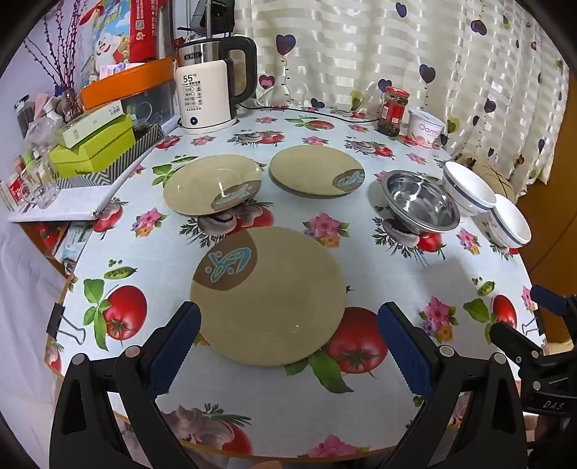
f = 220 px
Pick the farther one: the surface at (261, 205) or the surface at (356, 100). The surface at (356, 100), I'd say.
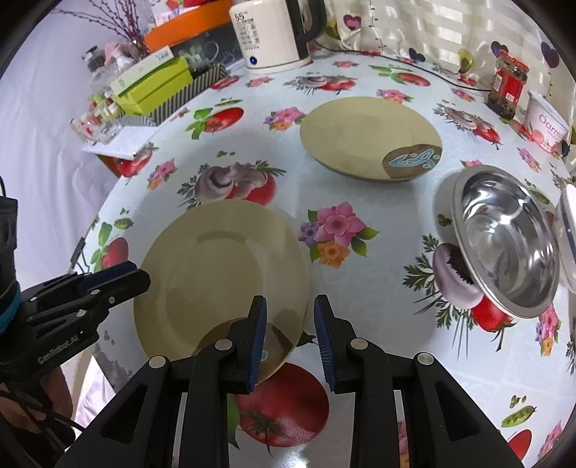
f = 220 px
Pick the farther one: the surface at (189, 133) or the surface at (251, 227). The surface at (189, 133), I'd say.
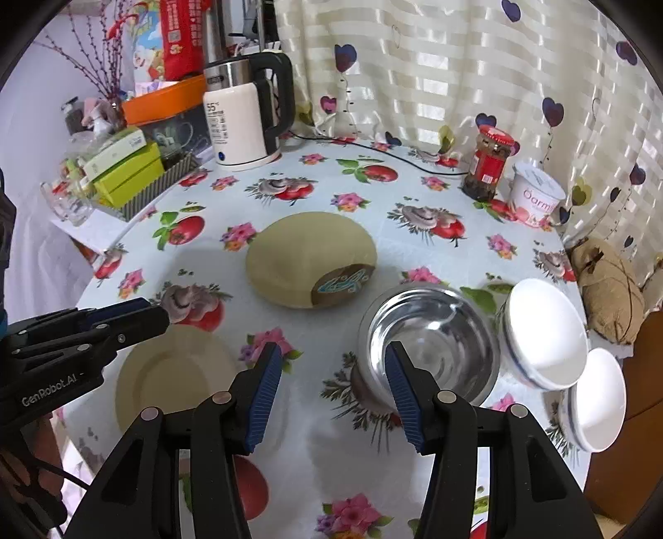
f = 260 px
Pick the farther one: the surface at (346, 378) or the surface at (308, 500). The surface at (346, 378), I'd say.
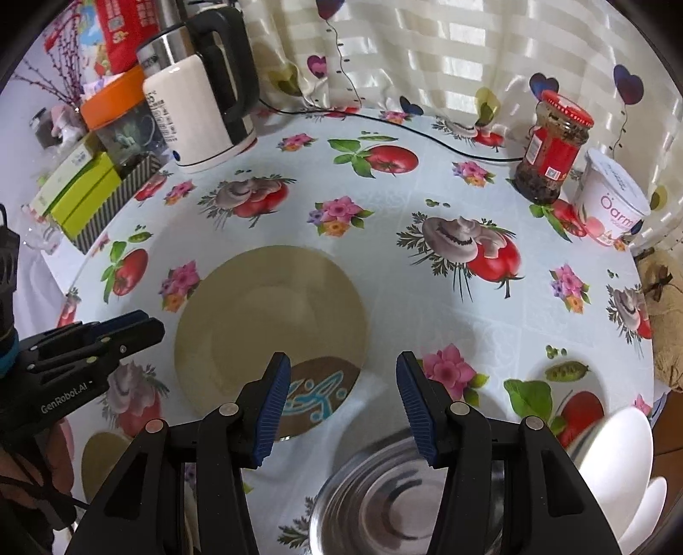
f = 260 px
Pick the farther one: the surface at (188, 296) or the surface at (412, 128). The surface at (412, 128), I'd say.
